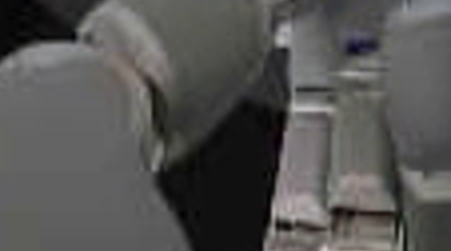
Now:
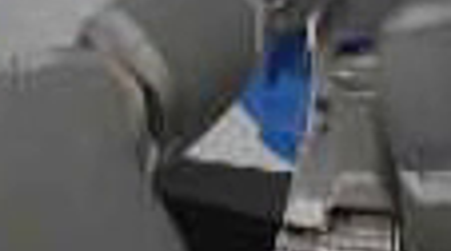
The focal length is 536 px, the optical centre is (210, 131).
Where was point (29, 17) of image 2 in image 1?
out of view
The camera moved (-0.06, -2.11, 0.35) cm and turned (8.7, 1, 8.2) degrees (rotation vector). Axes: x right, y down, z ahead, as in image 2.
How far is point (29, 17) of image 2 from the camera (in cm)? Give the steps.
In image 1: out of view, so can't triangulate
Estimated depth ≈ 22.9 cm
